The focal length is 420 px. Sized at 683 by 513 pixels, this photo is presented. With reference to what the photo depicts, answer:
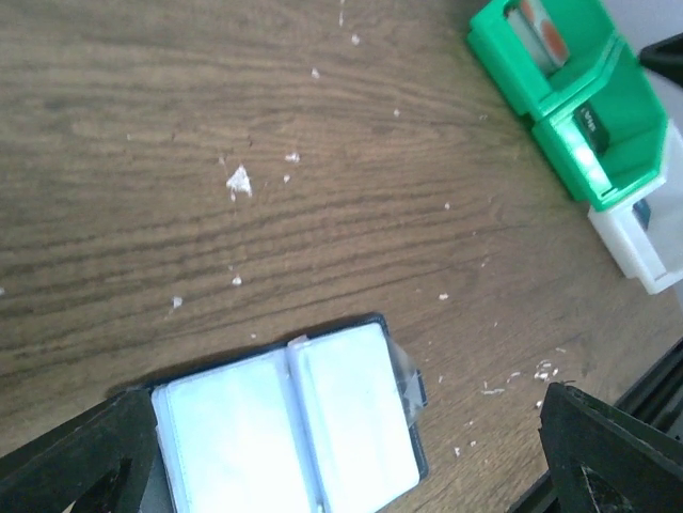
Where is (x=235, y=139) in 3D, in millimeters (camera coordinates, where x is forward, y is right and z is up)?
(245, -65, 71)

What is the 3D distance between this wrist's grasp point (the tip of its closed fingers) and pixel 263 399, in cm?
11.8

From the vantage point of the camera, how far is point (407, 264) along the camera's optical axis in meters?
0.298

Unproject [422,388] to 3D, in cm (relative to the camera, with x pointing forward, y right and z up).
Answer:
(25.8, 4.7, -7.9)

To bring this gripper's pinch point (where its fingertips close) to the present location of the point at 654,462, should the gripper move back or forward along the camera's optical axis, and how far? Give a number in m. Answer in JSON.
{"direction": "back", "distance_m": 0.035}

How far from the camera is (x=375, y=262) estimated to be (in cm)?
28.2

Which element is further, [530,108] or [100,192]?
[530,108]

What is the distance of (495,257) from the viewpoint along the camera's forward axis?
0.363 metres

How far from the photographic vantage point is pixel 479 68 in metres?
0.433

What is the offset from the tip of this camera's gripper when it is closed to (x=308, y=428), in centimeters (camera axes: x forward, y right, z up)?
(11.7, -1.9, -5.0)

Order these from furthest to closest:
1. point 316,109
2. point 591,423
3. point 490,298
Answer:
point 490,298
point 316,109
point 591,423

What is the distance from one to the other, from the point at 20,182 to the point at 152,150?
59 millimetres

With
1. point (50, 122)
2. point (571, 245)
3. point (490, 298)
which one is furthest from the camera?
point (571, 245)

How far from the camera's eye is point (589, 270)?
1.493 feet

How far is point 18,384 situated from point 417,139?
0.299 meters

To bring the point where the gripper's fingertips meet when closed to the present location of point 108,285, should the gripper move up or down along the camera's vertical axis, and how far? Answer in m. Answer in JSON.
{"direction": "up", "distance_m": 0.023}

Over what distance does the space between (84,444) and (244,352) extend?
14.8 cm

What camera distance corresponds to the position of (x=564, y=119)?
1.356ft

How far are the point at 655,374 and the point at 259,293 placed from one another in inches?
19.68

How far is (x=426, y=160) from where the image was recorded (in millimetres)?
342

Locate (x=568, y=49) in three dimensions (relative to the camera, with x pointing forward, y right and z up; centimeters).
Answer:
(50.4, 27.1, 25.6)

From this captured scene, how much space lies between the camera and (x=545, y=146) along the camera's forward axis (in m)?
0.449

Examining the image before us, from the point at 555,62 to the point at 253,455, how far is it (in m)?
0.510

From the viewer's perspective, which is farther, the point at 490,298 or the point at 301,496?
the point at 490,298

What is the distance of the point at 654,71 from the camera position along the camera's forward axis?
402 mm

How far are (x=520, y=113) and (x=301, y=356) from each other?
1.226 ft

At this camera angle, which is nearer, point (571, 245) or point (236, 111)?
point (236, 111)
